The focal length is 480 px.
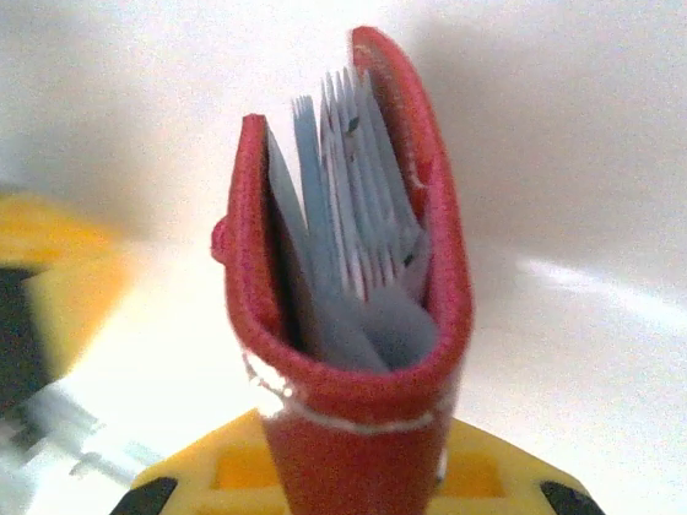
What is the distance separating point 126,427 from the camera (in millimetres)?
248

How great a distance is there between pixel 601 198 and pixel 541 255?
0.064 feet

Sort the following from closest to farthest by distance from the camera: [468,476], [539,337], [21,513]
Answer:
[468,476] → [539,337] → [21,513]

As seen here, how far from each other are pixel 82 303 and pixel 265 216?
0.371 ft

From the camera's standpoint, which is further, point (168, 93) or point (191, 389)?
point (191, 389)

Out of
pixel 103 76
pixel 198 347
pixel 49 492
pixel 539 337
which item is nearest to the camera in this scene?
pixel 539 337

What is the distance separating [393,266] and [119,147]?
13.8cm

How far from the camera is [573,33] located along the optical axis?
9.6cm

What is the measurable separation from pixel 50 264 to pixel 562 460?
0.16 metres

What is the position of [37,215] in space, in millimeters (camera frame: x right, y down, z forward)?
(-105, -14, 165)

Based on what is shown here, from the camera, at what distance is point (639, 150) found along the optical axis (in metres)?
0.10

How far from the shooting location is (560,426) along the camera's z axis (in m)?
0.14

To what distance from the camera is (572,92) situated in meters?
0.10

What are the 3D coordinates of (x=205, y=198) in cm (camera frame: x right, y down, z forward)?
(-4.5, -1.9, 15.7)

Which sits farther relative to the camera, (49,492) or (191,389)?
(49,492)

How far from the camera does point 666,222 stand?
4.08 inches

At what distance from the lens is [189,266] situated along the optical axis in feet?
0.57

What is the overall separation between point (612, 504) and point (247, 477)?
0.419ft

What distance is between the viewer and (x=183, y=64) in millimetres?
138

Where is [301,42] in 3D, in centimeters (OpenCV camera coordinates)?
(-1.1, -5.4, 12.1)

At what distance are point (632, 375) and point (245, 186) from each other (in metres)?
0.11

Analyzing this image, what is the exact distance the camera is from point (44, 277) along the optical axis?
132mm

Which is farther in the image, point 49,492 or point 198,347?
point 49,492
